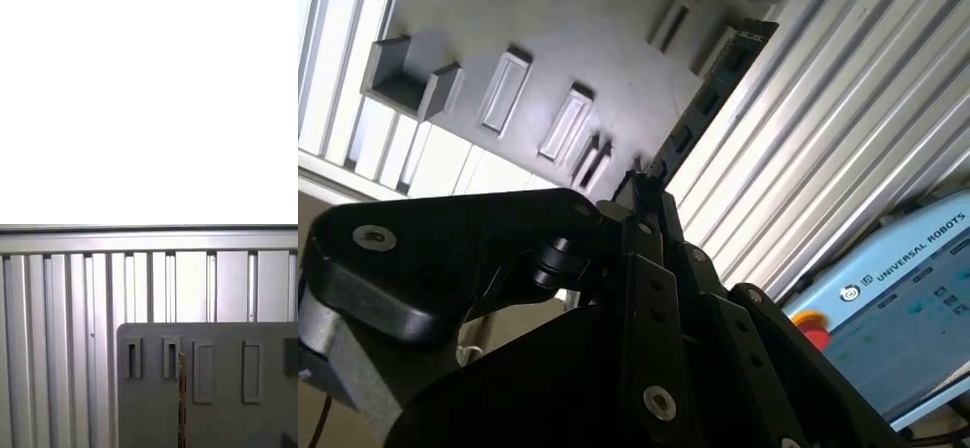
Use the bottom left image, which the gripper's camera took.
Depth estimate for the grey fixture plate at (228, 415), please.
0.313 m.

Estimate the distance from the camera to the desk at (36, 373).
0.327 m.

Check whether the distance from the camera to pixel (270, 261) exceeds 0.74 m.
No.

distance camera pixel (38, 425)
0.326 m.

